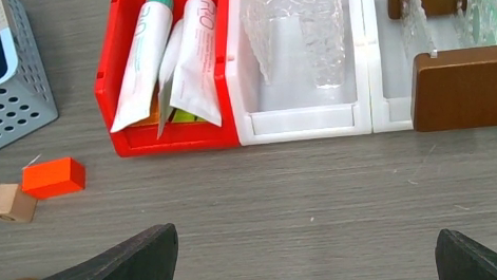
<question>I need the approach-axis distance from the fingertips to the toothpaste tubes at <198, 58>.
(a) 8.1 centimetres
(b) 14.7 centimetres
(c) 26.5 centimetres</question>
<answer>c</answer>
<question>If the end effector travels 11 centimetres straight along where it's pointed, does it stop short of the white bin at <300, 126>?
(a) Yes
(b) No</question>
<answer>a</answer>
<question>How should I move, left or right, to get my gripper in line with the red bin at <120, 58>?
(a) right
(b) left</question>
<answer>b</answer>
